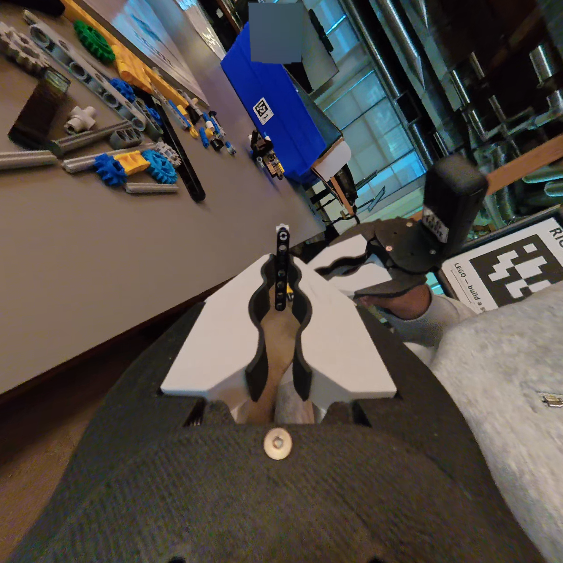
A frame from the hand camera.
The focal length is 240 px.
(1) Tell me the distance from the viewpoint to point x=165, y=76. I need it in mm. Return JSON.
Solution: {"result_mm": 225}
(2) Estimate the real-world distance between point x=165, y=76 and point x=39, y=490. I need it in mm. Return JSON.
Solution: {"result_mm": 300}
(3) What is the distance between point x=469, y=102 and point x=542, y=253, measured point to point? I need it in mm. Return JSON.
Solution: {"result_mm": 4267}
(4) Let me know the depth of point x=62, y=251. I need it in mm. Return JSON.
Solution: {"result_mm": 84}
(5) How far does point x=395, y=316 lie from the point of view of this shot? I need it in mm. Return JSON.
Solution: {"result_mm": 308}
(6) How far is point x=469, y=102 from me, looking through this camera? I need it in mm. Return JSON.
Solution: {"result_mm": 3392}
(7) how much farther is point x=542, y=253 compared to point x=39, y=490
I need it in mm. Return JSON.
Solution: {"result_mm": 523}
